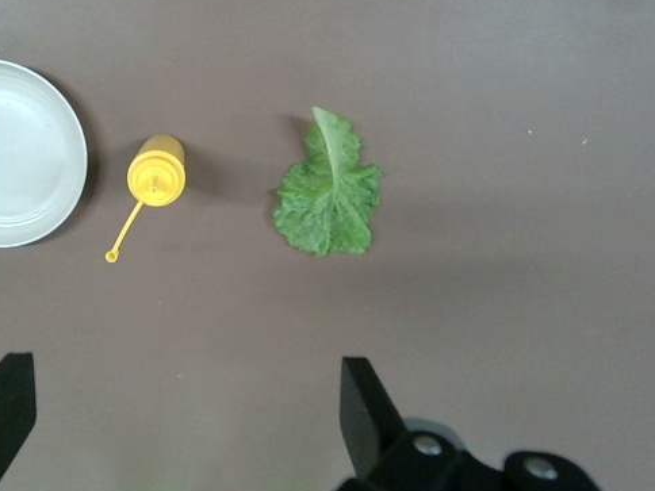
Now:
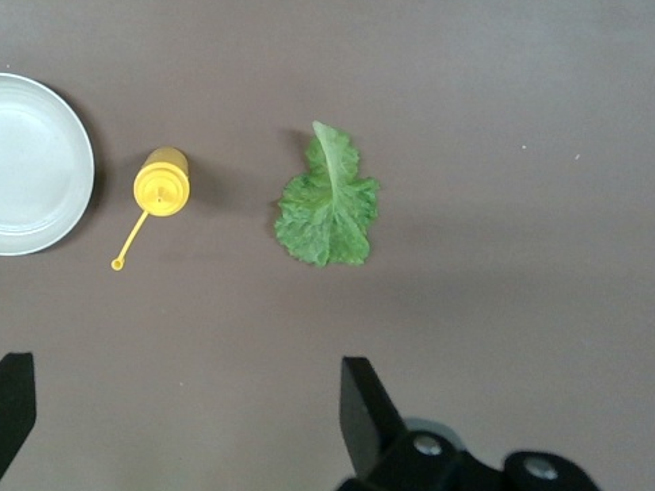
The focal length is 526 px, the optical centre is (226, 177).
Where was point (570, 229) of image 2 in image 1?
[576, 216]
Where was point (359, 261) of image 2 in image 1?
[360, 250]
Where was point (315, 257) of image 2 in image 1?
[316, 247]
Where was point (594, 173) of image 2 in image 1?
[602, 159]
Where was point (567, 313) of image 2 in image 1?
[573, 301]
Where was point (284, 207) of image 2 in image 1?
[284, 196]
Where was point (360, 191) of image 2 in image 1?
[361, 178]
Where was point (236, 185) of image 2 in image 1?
[233, 174]
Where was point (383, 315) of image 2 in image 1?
[385, 305]
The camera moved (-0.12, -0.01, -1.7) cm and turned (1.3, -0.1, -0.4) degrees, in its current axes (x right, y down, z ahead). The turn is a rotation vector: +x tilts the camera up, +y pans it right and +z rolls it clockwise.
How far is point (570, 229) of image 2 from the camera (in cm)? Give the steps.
Match in image 1: (576, 216)
Lens distortion: small
With the camera's turn undone = (576, 216) rotated by (-1.3, 0.1, 0.4) degrees = (578, 231)
Disparity in x = 578 - 570 = 8 px, too small to triangulate
Depth ~ 61.0 cm
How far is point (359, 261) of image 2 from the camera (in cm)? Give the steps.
Match in image 1: (360, 250)
Lens distortion: small
With the camera's turn undone = (360, 250) rotated by (-1.3, 0.1, 0.4) degrees = (361, 263)
Disparity in x = 361 - 359 = 2 px, too small to triangulate
Depth ~ 59.3 cm
